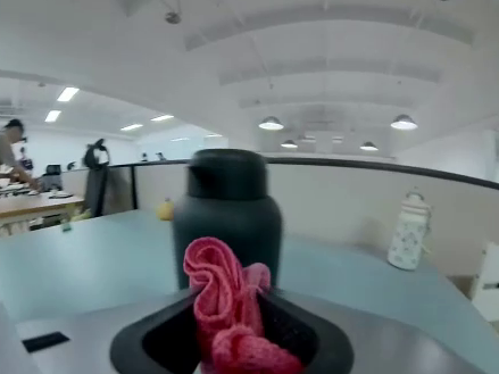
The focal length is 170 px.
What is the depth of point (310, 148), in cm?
565.8
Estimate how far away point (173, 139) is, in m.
5.404
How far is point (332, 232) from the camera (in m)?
0.500
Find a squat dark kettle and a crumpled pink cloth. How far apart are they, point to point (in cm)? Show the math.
Squat dark kettle: at (229, 214), depth: about 15.3 cm
Crumpled pink cloth: at (232, 323), depth: about 7.6 cm
Offset in the image plane: about 5.0 cm
Depth offset = 15.3 - 7.6 = 7.7 cm
Straight-line distance = sqrt(offset in the image plane^2 + depth offset^2) = sqrt(5.0^2 + 7.7^2) = 9.2 cm
